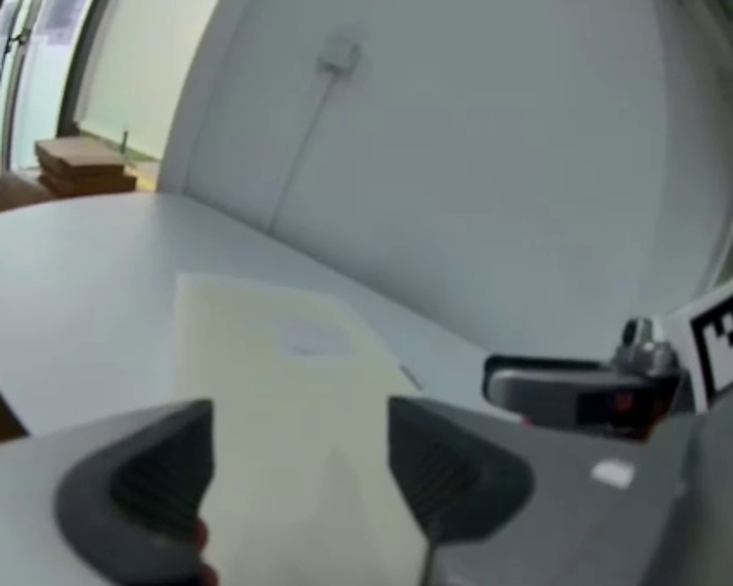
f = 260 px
Operator: Are the camera and the spot at (377, 140) separated by more than 0.3 meters?
Robot: Yes.
Operator: I want to know how far the spot at (414, 114) is from the camera. I need it in metres.
Robot: 0.567
Operator: Camera distance of the spot at (246, 265), in metres?
Robot: 0.453
Operator: Is the distance from the camera to the spot at (535, 332) greater than the distance to the spot at (386, 159)?
Robot: Yes.
Operator: Is the spot at (438, 50) or the spot at (191, 184) the nearer one?
Robot: spot at (438, 50)
